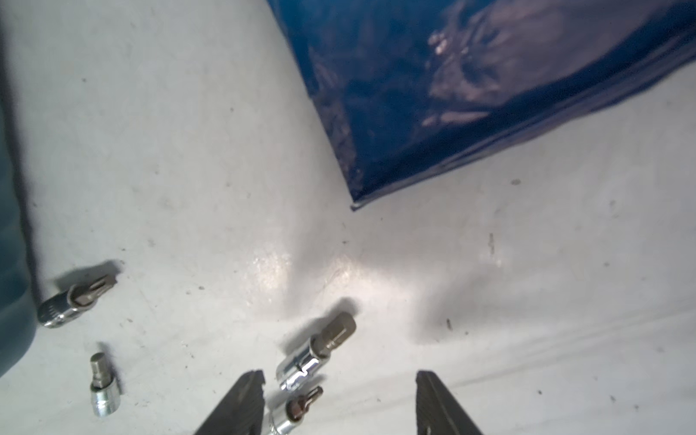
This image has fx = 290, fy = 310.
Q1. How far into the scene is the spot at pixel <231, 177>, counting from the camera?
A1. The depth is 8.8 cm.

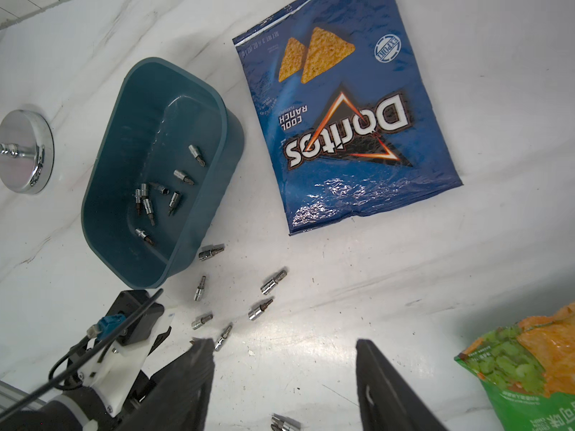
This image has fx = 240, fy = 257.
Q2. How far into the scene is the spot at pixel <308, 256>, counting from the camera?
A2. The depth is 28.9 cm.

